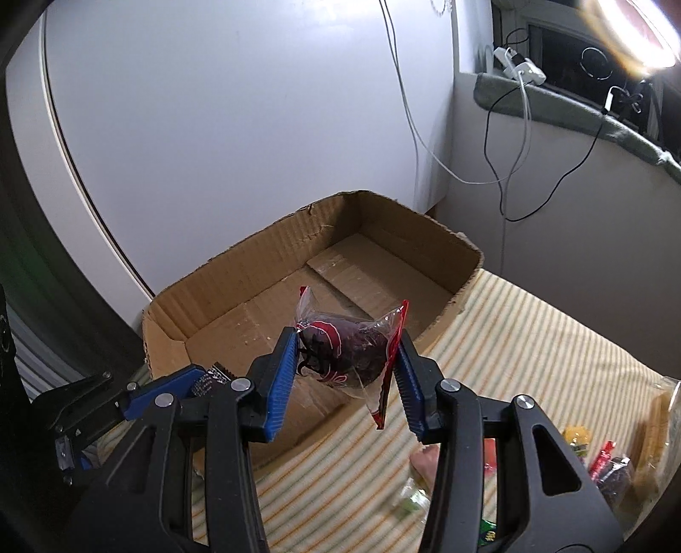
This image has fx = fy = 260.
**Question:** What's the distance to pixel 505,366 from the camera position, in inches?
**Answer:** About 7.1 in

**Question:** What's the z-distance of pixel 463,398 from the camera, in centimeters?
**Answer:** About 6.7 cm

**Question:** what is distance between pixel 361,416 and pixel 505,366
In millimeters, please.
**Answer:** About 128 mm

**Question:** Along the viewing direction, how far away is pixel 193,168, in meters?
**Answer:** About 0.193 m

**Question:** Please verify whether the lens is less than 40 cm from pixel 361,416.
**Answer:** Yes

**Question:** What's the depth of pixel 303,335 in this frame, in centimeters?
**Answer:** About 11.0 cm

